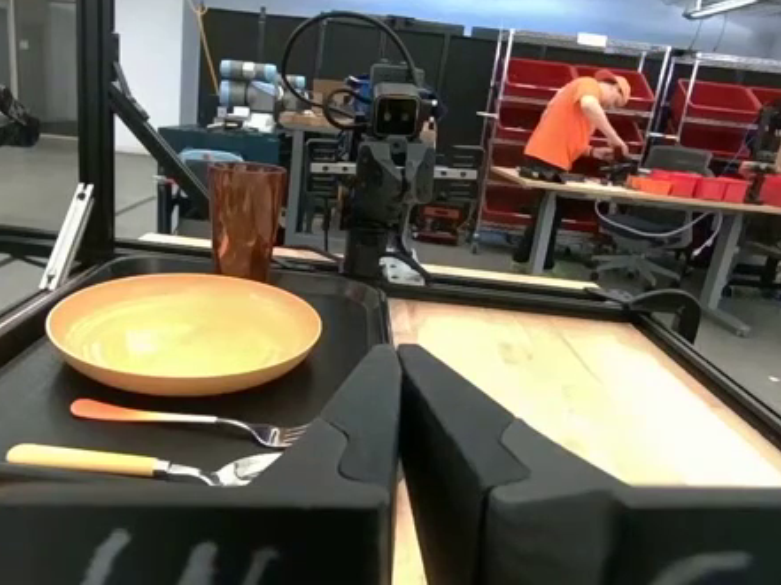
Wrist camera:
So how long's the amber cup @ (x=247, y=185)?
Somewhere around 12.8 cm.
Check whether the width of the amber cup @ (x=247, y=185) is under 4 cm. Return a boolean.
False
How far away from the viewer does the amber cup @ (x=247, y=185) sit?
Roughly 63.4 cm from the viewpoint.
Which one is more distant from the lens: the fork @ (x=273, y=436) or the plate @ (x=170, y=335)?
I'd go with the plate.
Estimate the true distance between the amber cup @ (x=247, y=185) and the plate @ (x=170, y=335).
I get 18.2 cm.
